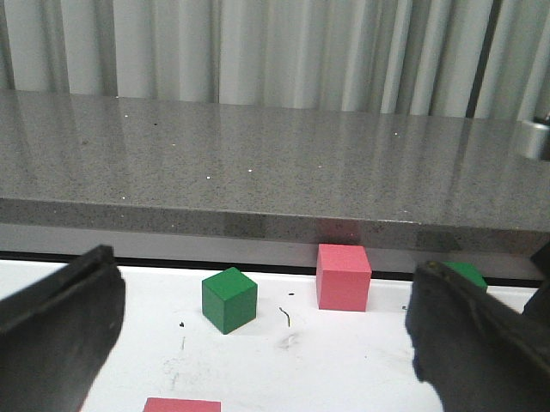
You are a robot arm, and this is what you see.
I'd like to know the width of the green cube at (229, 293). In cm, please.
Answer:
~7.5 cm
